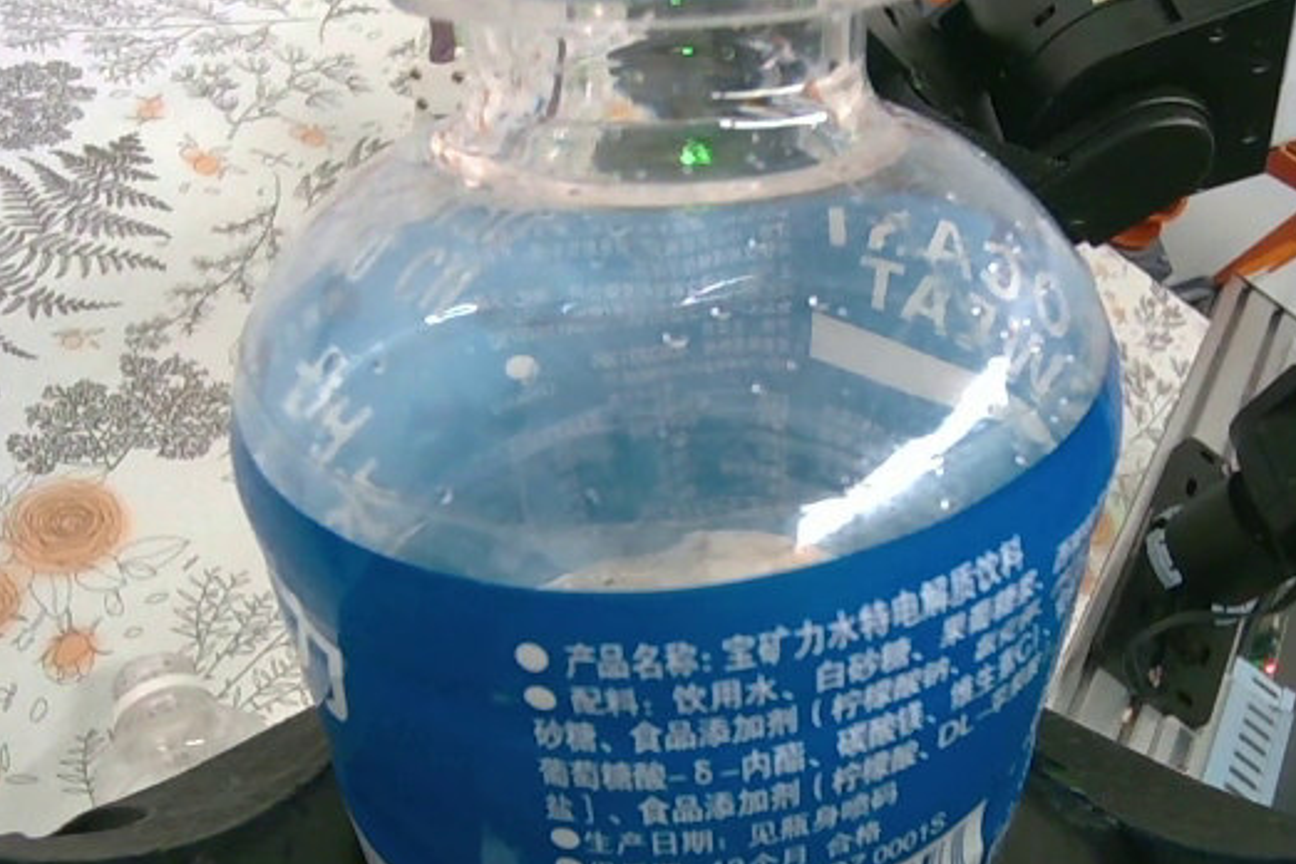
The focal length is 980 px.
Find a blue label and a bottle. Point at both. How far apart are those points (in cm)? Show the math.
Blue label: pixel (679, 823), depth ≈ 6.3 cm
Bottle: pixel (674, 428), depth ≈ 6.0 cm
Gap across the image ≈ 2.5 cm
Depth gap = 6.3 - 6.0 = 0.3 cm
Total distance = √(gap across the image² + depth gap²) = √(2.5² + 0.3²) = 2.5 cm
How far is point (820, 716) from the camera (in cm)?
6.0
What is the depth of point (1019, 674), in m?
0.070
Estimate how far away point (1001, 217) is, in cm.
7.1
